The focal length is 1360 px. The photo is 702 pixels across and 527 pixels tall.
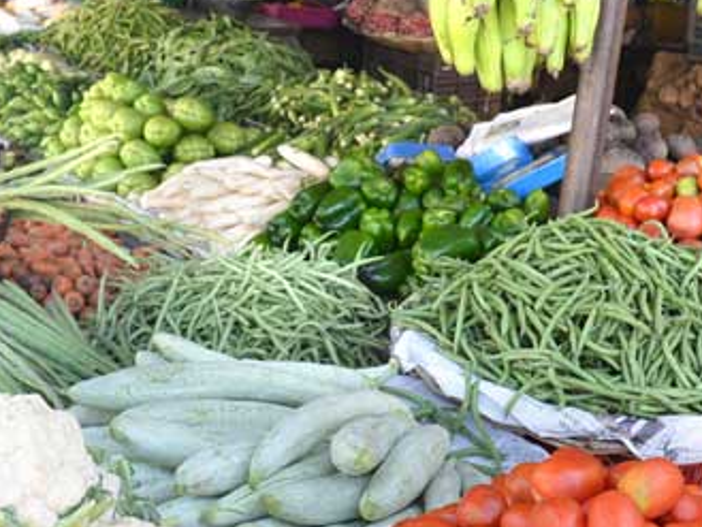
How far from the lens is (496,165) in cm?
424

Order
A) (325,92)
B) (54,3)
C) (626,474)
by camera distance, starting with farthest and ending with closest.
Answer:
(54,3) → (325,92) → (626,474)

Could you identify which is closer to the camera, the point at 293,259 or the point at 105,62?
the point at 293,259

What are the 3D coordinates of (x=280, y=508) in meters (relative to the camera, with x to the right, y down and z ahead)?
(-0.12, 0.42, 2.33)

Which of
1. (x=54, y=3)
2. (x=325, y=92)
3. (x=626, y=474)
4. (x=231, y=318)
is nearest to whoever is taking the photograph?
(x=626, y=474)

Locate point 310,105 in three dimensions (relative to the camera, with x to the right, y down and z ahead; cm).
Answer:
(-16, -62, 545)

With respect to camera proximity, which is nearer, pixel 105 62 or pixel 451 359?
pixel 451 359

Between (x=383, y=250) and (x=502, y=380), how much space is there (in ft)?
3.18

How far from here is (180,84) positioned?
18.6 ft

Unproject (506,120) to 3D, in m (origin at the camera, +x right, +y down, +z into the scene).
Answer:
(0.51, -0.46, 4.56)

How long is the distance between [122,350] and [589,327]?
1044 mm

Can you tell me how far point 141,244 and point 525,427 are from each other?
4.12 ft

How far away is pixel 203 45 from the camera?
6085 mm

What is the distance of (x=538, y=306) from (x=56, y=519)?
1633 millimetres

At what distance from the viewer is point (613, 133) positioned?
4670mm

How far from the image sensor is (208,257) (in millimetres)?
3531

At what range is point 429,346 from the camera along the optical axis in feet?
10.1

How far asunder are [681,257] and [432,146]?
1.53 metres

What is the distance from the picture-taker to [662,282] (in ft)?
10.2

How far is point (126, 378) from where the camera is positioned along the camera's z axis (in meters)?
2.67

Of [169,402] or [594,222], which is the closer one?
[169,402]

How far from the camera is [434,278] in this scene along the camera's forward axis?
3401mm

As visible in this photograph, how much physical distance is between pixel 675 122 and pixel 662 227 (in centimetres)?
509
